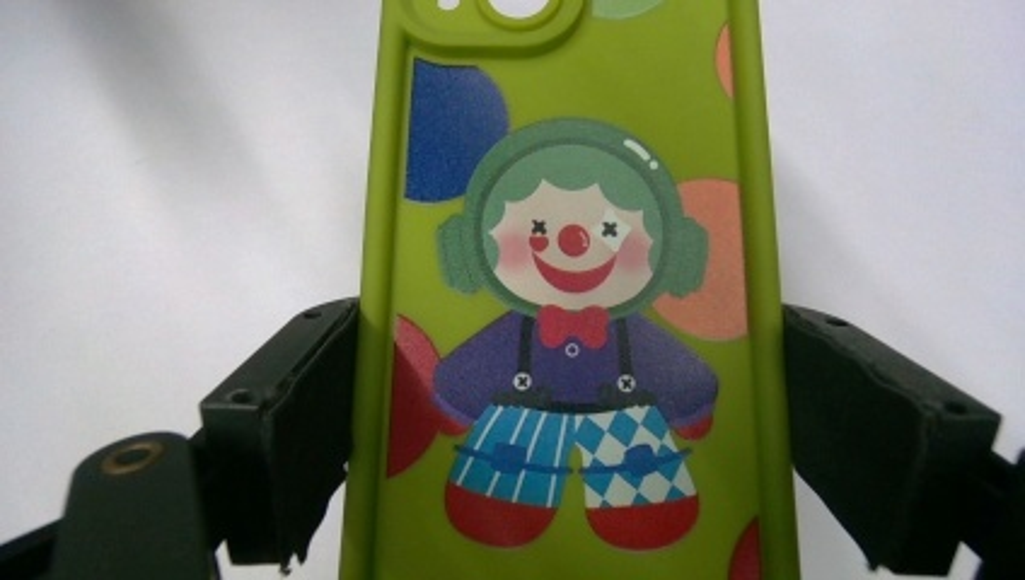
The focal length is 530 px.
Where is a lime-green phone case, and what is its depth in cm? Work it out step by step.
Position in the image: (571, 453)
Endpoints: (363, 290), (777, 290)
Span in pixels = 777 − 363 = 414 px
Physical span ≈ 6.4 cm
Depth = focal length × physical span ÷ span in pixels = 530 × 6.4 ÷ 414 = 8.2 cm
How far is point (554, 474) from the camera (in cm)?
7.7
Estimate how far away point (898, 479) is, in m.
0.06
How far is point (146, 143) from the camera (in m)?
0.20
